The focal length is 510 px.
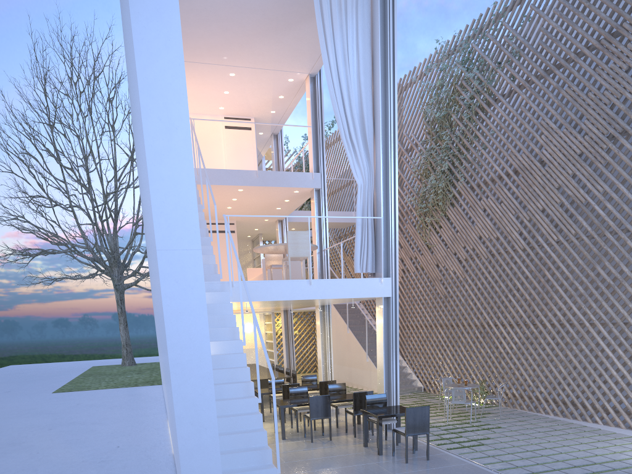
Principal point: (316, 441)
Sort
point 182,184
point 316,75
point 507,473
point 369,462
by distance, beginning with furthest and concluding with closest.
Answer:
point 316,75 → point 369,462 → point 507,473 → point 182,184

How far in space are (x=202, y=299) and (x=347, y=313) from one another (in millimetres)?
5692

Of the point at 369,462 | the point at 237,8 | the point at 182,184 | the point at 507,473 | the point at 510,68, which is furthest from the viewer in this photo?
the point at 510,68

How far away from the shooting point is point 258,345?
631 centimetres

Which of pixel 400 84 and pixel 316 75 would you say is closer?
pixel 316 75

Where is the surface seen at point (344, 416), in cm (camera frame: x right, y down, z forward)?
(31, -28, 565)

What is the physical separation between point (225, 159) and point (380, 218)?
356 cm

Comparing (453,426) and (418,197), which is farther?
(418,197)

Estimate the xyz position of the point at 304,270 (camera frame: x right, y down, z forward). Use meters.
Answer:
(-0.13, -1.95, 5.78)

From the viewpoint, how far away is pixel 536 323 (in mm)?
5220

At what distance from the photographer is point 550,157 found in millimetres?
4818

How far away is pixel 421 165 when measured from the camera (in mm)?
6657

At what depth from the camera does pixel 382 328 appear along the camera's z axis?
15.1 feet

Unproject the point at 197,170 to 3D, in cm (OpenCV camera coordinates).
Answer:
(-128, -295, 552)

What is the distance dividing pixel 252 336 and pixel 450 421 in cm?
266

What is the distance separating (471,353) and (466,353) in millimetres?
102

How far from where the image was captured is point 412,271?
277 inches

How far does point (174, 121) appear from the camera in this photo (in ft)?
6.92

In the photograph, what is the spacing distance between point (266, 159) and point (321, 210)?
160 inches

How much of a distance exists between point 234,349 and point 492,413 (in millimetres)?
3058

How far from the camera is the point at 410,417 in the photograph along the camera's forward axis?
3.66 meters

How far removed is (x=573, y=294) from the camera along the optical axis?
15.7 feet

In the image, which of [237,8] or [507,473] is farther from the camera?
[237,8]
